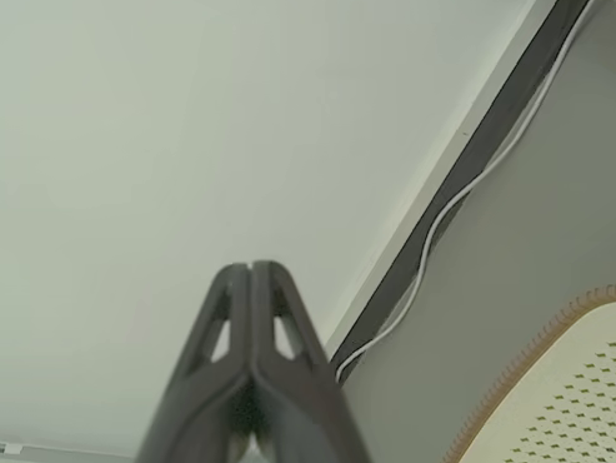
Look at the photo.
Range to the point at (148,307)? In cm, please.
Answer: about 78.6 cm
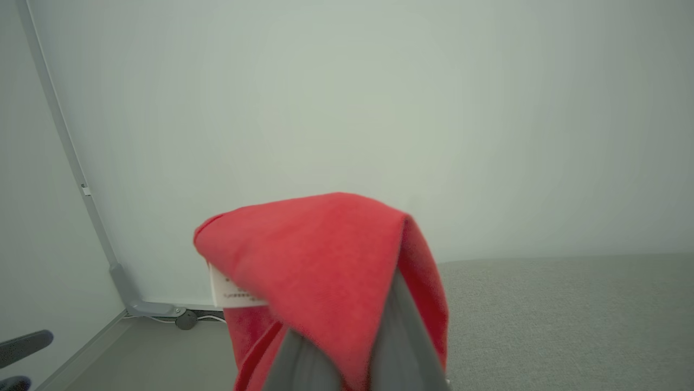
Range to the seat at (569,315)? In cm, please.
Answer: about 32.6 cm
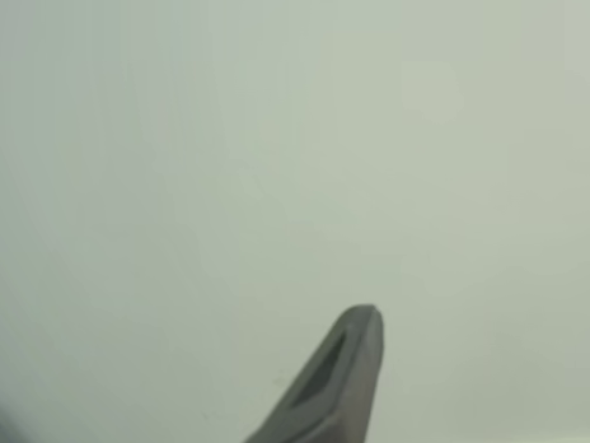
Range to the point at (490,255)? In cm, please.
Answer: about 56.0 cm
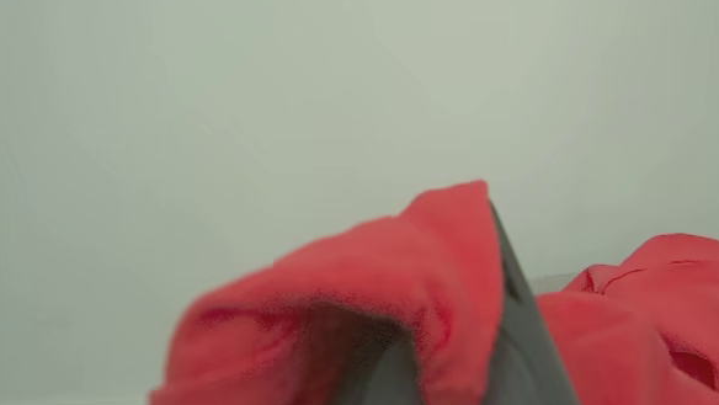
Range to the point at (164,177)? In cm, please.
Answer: about 66.7 cm
